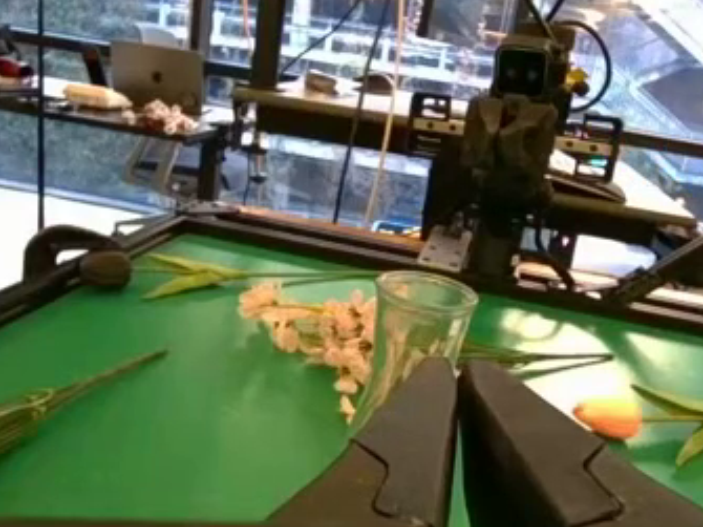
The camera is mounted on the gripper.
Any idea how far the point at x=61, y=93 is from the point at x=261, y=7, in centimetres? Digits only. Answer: 151.2
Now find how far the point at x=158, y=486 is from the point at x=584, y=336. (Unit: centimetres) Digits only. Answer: 47.7
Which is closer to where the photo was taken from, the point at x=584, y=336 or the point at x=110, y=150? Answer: point at x=584, y=336
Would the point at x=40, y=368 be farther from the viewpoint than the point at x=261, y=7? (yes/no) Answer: No
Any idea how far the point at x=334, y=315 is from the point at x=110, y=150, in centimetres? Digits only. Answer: 344.1
